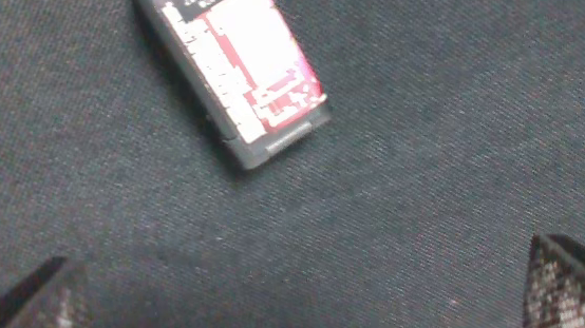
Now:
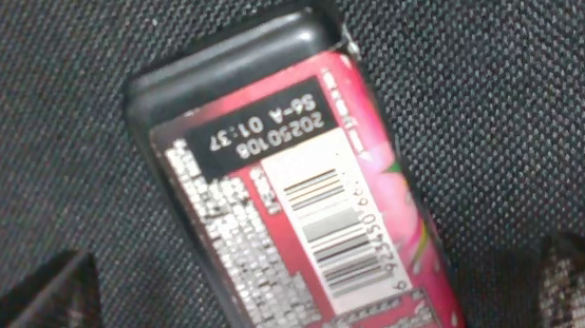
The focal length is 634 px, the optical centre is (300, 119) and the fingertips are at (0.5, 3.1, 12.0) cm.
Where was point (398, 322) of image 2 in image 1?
[288, 83]
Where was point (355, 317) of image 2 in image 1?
[267, 85]
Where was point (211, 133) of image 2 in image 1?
out of view
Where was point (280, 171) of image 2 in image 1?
[221, 12]
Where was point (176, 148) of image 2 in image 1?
[167, 6]
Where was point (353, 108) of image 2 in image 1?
out of view
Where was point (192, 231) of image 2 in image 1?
[180, 51]
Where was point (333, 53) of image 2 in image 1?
out of view
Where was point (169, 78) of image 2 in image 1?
out of view
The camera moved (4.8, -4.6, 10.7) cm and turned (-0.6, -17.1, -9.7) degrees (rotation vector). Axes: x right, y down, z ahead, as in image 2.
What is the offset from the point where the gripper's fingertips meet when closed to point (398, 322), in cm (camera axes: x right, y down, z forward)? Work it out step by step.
Match in image 1: (288, 83)
Lens distortion: small
Without the rotation = (288, 83) rotated by (0.6, 17.1, 9.7) degrees = (488, 90)
Parallax in y = 90 - 322 = -232 px
Pixels from centre = 90 - 119 = -29 px
Depth = (focal length * move down - pixels from centre * move ahead) / parallax = (634 * (-4.6) - (-29) * 10.7) / (-232) = (-2916.4 - (-310.3)) / (-232) = -2606.1 / (-232) = 11.2 cm
Right of the camera = (x - centre x) * depth / focal length = (398 - 300) * 11.2 / 634 = 1.7 cm
Down from the camera = (y - centre y) * depth / focal length = (322 - 119) * 11.2 / 634 = 3.6 cm
From the fingertips = (right, down, depth) - fingertips = (1.7, 3.6, 11.2) - (0.5, 3.1, 12.0) = (1.2, 0.5, -0.8) cm
Between the fingers? yes
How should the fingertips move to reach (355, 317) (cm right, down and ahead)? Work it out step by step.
Match in image 1: (267, 85)
Lens distortion: small
Without the rotation = (267, 85) rotated by (0.6, 17.1, 9.7) degrees = (466, 88)
Parallax in y = 88 - 317 = -229 px
Pixels from centre = 88 - 119 = -31 px
Depth = (focal length * move down - pixels from centre * move ahead) / parallax = (634 * (-4.6) - (-31) * 10.7) / (-229) = (-2916.4 - (-331.7)) / (-229) = -2584.7 / (-229) = 11.3 cm
Right of the camera = (x - centre x) * depth / focal length = (355 - 300) * 11.3 / 634 = 1.0 cm
Down from the camera = (y - centre y) * depth / focal length = (317 - 119) * 11.3 / 634 = 3.5 cm
From the fingertips = (right, down, depth) - fingertips = (1.0, 3.5, 11.3) - (0.5, 3.1, 12.0) = (0.5, 0.4, -0.7) cm
Between the fingers? yes
